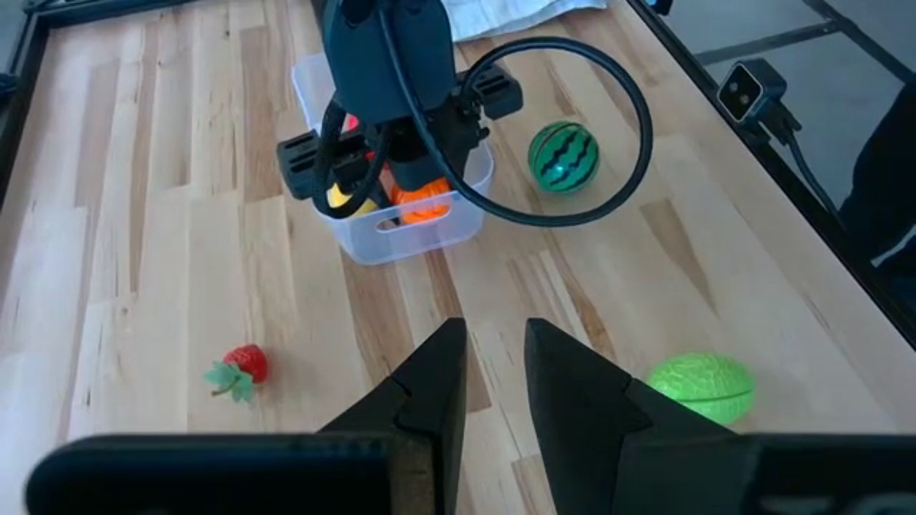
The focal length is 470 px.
<question>If the strawberry @ (236, 372) and the striped green watermelon traded places, would the striped green watermelon end up to the right or left of the strawberry @ (236, 372)?</question>
<answer>left</answer>
<question>Suppose a grasp at the current spot misses the striped green watermelon. Seen from the camera, which side of the striped green watermelon did the empty grasp land on, left or right?</question>
<answer>left</answer>
<question>Gust hitting the strawberry @ (236, 372) on its centre-facing side: would it move left or right in the photo?</question>
<answer>left</answer>
<question>If the robot must leave behind whichever item appears nearer the top of the photo, which of the strawberry @ (236, 372) or the striped green watermelon does it take?</question>
<answer>the strawberry</answer>
